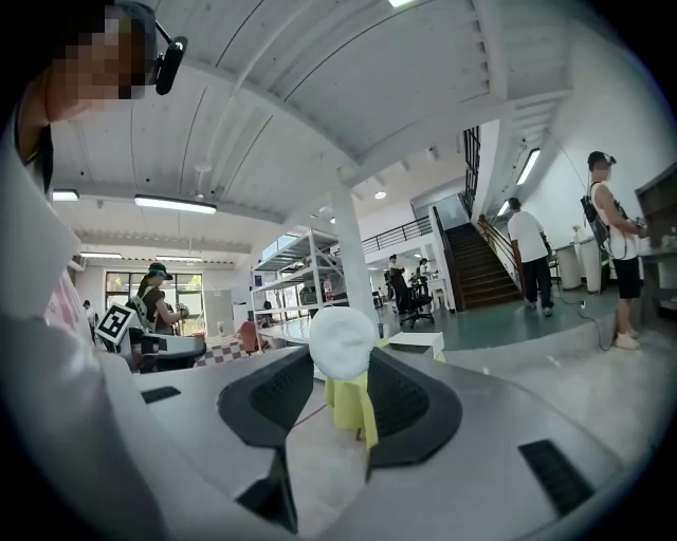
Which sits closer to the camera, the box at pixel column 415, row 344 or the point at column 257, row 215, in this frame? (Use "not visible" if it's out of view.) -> box at pixel column 415, row 344
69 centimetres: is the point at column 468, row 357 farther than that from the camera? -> yes
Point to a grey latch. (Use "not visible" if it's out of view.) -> not visible
